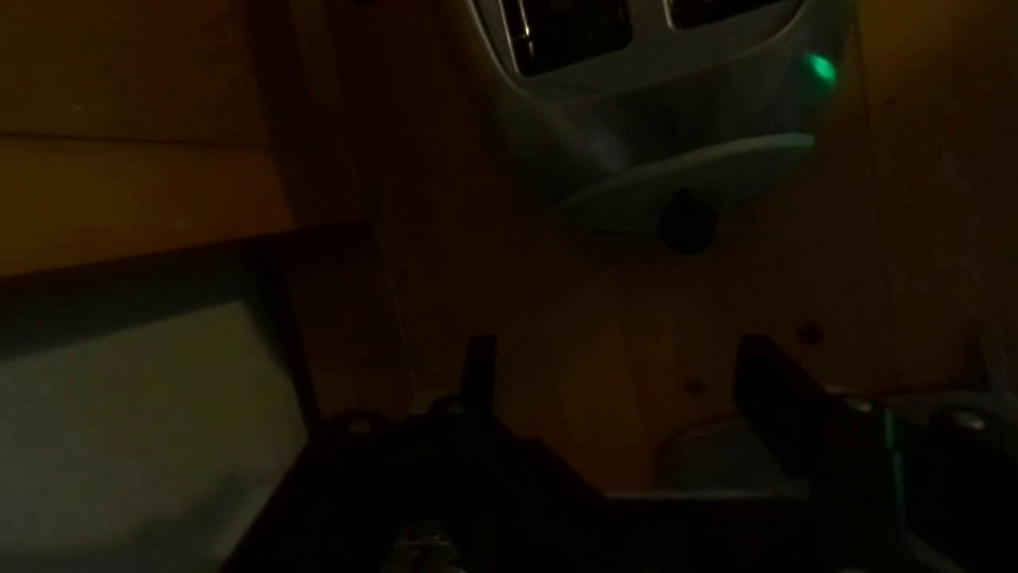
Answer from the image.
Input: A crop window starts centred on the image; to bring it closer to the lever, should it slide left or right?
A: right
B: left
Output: A
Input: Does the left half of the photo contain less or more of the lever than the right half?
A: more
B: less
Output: B
